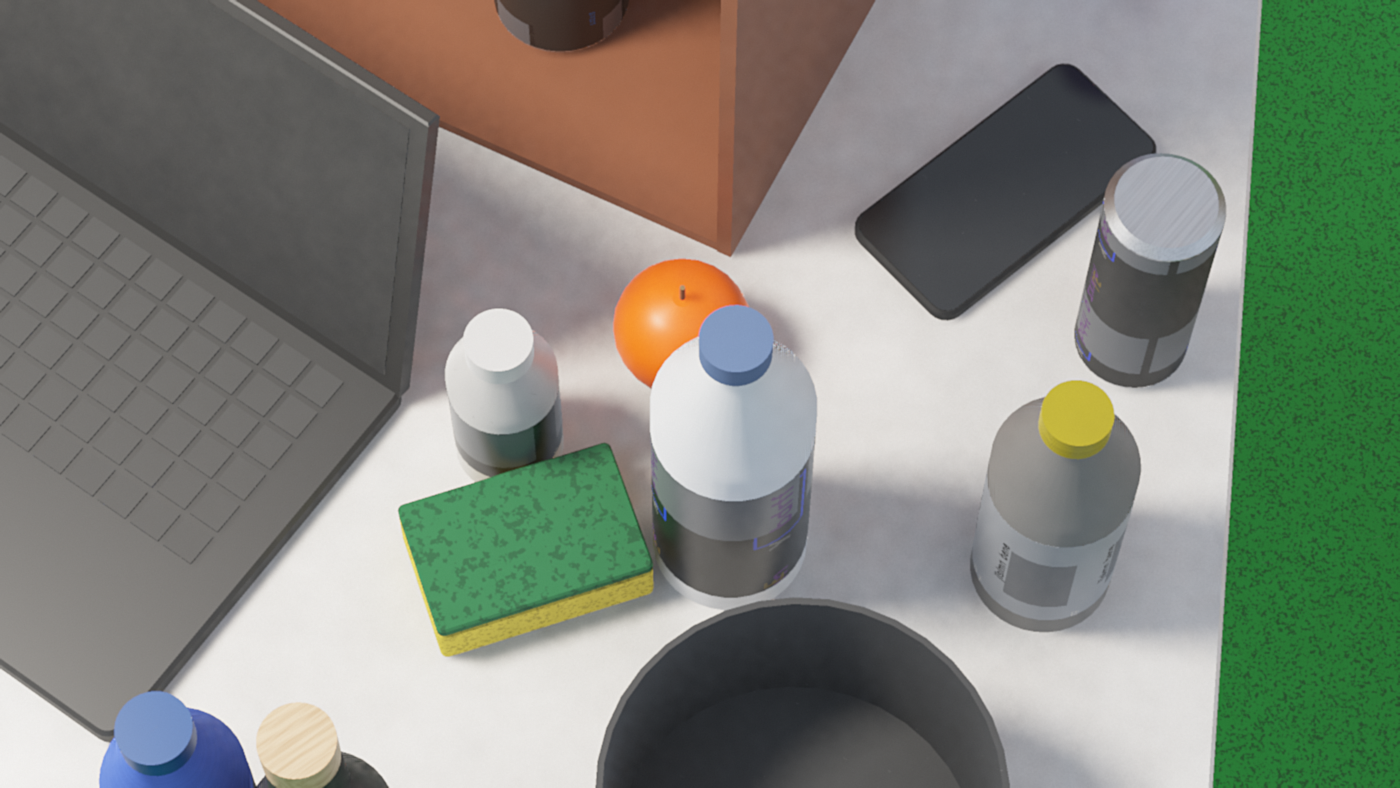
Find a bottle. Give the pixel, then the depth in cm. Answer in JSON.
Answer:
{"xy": [732, 462], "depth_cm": 138.9}

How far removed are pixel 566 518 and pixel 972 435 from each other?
196mm

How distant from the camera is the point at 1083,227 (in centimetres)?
160.7

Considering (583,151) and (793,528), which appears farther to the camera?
(583,151)

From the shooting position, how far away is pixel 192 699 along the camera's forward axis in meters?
1.502

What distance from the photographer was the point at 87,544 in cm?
152.1

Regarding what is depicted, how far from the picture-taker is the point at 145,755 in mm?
1296

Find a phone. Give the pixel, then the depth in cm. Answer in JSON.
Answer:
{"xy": [1002, 191], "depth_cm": 160.6}

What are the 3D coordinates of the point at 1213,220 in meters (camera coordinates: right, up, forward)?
(0.221, 0.075, 1.456)

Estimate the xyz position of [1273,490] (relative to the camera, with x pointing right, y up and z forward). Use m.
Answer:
(0.404, -0.068, 2.388)

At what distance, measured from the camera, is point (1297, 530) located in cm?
237.4

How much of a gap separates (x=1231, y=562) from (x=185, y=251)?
1.009 m

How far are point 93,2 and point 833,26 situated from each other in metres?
0.346

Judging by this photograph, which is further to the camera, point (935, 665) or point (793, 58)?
point (793, 58)

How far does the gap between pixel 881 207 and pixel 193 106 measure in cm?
32.9

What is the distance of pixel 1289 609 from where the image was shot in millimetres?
2349

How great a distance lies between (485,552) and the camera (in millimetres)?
1498

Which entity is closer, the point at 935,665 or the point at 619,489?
the point at 935,665

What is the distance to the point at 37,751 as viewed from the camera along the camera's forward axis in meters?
1.491
